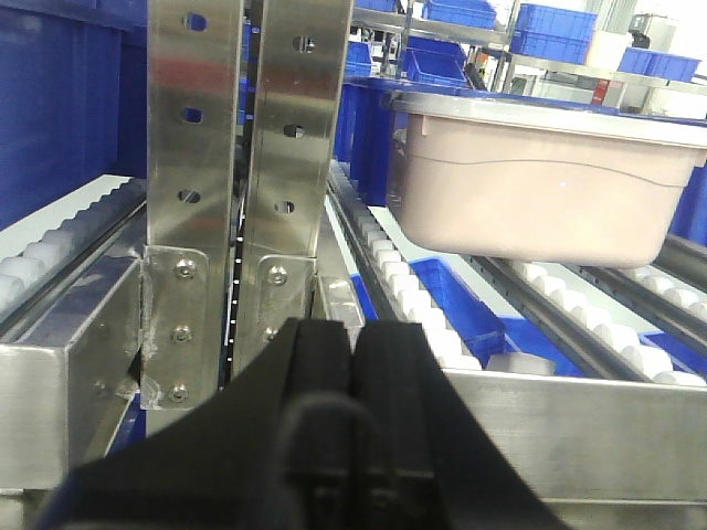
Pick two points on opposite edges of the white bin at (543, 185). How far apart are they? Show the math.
Physical span ≈ 15.7 cm
Edges: (535, 260), (552, 108)
Span in the image = √((552 − 535)² + (260 − 108)²) = 153 px
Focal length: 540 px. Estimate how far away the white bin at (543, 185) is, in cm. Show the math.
Depth = focal length × physical span ÷ span in the image = 540 × 15.7 ÷ 153 = 55.4 cm
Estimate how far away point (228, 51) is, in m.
0.28
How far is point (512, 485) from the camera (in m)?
0.07
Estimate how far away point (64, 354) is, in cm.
23.3
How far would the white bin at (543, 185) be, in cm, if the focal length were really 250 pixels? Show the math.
Depth = focal length × physical span ÷ span in the image = 250 × 15.7 ÷ 153 = 25.7 cm
